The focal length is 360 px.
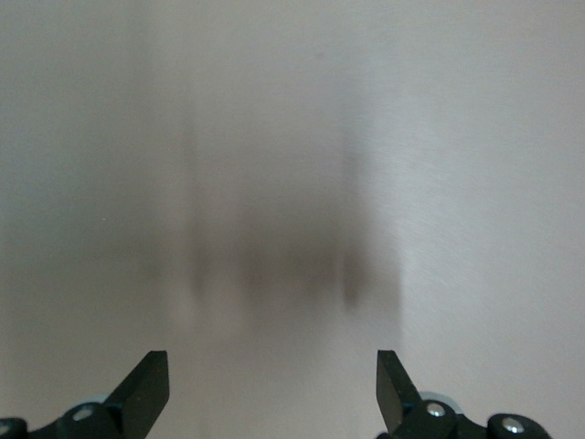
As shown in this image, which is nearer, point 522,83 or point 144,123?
point 522,83

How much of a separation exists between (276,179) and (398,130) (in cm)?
7.6

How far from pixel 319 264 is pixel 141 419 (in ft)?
0.399

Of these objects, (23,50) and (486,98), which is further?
(23,50)

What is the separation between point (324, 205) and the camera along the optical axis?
21.1 centimetres

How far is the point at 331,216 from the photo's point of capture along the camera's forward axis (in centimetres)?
21.1

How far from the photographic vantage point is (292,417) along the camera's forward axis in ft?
0.736

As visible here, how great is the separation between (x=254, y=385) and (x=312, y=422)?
0.141 feet

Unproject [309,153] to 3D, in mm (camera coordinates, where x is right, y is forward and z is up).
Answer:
(8, 209, 41)

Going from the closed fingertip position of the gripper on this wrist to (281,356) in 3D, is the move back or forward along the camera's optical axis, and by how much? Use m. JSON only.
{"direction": "forward", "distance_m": 0.058}

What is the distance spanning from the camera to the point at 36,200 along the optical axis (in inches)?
9.23

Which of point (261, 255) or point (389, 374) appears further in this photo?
point (261, 255)

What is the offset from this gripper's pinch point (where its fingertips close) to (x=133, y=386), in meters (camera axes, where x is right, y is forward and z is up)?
(-0.045, -0.044, 0.006)

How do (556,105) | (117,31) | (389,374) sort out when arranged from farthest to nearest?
1. (117,31)
2. (556,105)
3. (389,374)

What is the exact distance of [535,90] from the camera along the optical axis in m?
0.191

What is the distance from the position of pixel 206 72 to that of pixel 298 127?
0.216ft

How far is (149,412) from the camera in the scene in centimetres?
13.2

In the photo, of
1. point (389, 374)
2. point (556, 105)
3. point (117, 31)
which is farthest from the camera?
point (117, 31)

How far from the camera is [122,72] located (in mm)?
220

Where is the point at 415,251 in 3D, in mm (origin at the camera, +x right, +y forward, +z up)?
(70, 206, -17)

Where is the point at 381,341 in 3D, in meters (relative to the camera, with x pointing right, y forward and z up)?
(0.052, 0.213, -0.071)

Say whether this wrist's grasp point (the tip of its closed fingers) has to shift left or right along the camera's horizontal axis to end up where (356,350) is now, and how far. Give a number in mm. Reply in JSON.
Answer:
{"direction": "right", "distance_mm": 48}

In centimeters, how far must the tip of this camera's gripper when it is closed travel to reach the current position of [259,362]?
6.7

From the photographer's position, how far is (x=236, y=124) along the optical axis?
8.40 inches

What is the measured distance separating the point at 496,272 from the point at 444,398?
8.2 centimetres

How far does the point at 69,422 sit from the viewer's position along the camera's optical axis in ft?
0.326

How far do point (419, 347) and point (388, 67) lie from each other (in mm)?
165
